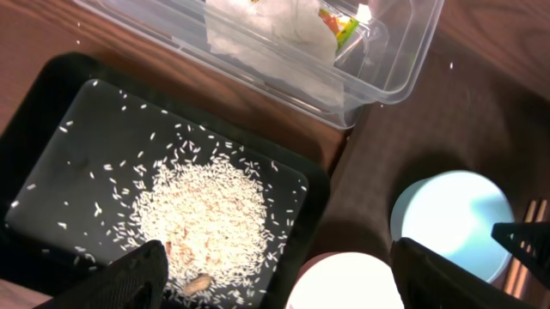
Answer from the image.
> how far left or right do the fingers have to go to be in line with the black tray seen at (45, 271)
Something like 0.204 m left.
> In the camera on the hand, the black tray seen at (45, 271) is how much up or down from the gripper center line?
Just 0.127 m down.
> How far must I push the gripper forward so the fingertips line up with the black tray seen at (45, 271)?
About 0.102 m, forward only.
